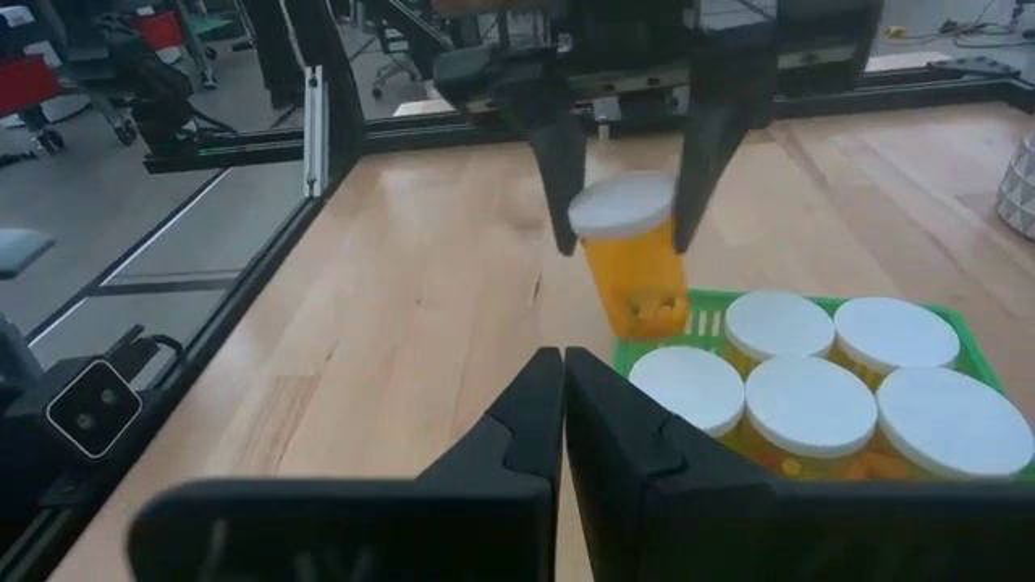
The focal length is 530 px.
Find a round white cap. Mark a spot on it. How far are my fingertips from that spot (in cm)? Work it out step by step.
Where the fingertips would meet: at (564, 380), depth ≈ 10.9 cm
Round white cap: at (811, 401), depth ≈ 19.6 cm
Forward = object depth − fingertip depth = 19.6 − 10.9 = 8.7 cm
Right of the fingertips ≈ 10.1 cm
Down from the fingertips ≈ 2.3 cm
Distance = √(forward² + right² + down²) = √(8.7² + 10.1² + 2.3²) = 13.5 cm
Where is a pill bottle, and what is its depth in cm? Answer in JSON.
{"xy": [893, 333], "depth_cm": 22.1}
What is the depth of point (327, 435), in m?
0.30
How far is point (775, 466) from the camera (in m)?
0.19
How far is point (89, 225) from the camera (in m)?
2.62
